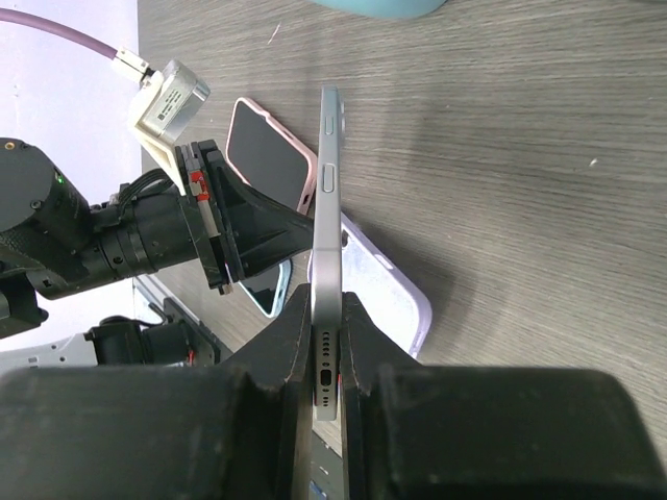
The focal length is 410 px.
From where the picture was taken, the phone seen at 329,208 is about 12.4 centimetres away.
From where the picture was taken, the spot at pixel 269,297 is about 42.3 centimetres away.
From where the picture was taken, the spot at pixel 630,406 is about 3.2 centimetres away.
